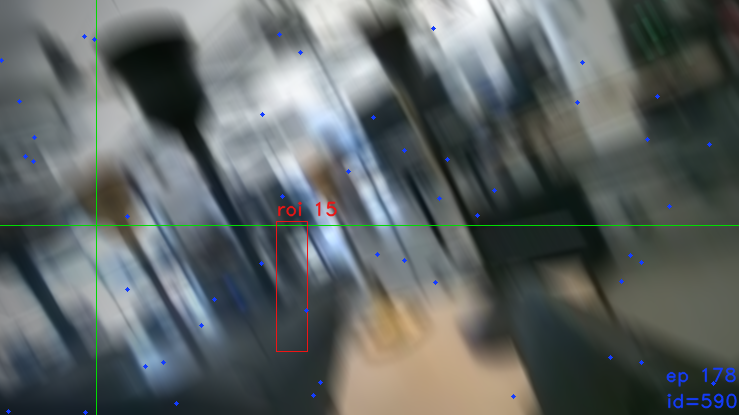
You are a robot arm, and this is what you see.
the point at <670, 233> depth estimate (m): 2.35
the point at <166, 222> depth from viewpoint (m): 4.98
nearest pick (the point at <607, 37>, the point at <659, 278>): point at <659, 278>
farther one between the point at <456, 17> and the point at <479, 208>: point at <456, 17>
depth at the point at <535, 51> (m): 4.64
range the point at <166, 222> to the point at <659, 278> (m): 4.68
